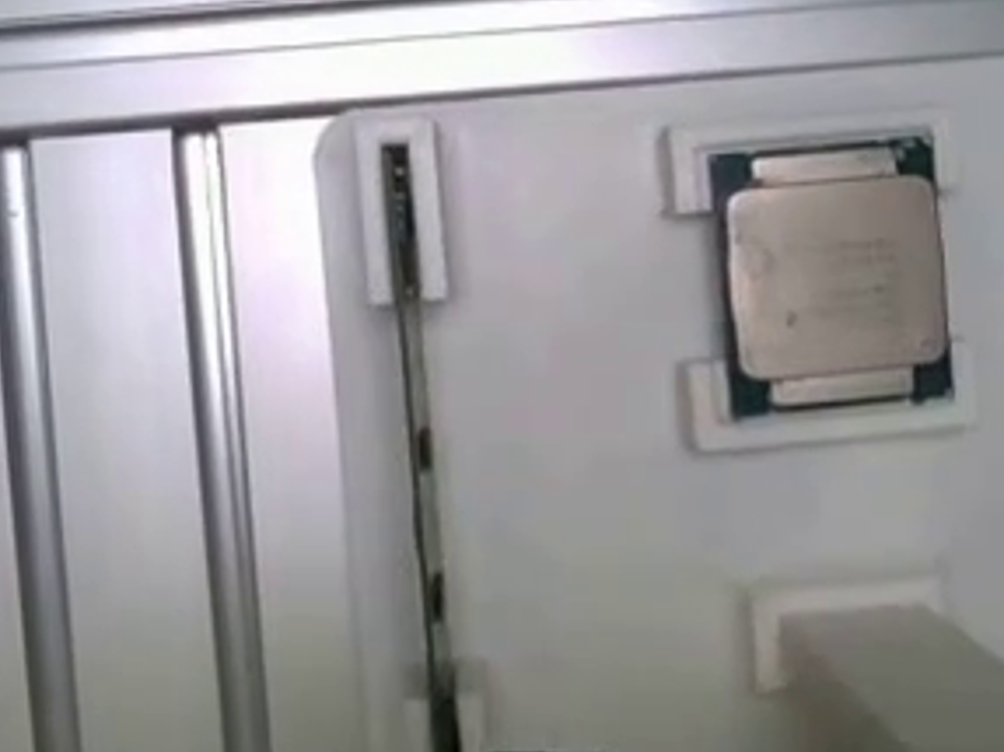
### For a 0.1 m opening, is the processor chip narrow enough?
Yes.

